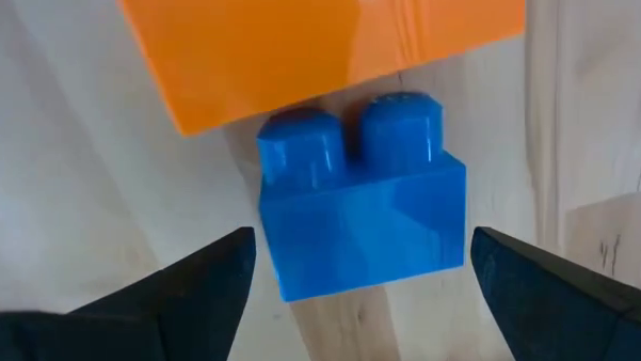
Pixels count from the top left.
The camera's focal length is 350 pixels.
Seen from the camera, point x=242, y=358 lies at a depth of 16.5cm.
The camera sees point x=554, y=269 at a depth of 7.1cm.
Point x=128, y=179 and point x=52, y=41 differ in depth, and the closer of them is point x=52, y=41.
